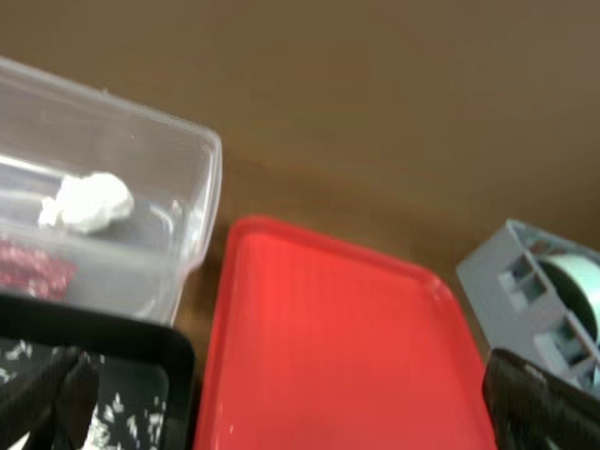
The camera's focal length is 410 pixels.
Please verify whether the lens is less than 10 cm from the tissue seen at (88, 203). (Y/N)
N
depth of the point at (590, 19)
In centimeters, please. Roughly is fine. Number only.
53
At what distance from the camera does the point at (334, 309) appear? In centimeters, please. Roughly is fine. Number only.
43
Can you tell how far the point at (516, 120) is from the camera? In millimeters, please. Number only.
615
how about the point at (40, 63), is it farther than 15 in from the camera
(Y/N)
Y
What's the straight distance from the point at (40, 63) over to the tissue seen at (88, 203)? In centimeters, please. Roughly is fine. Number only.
31
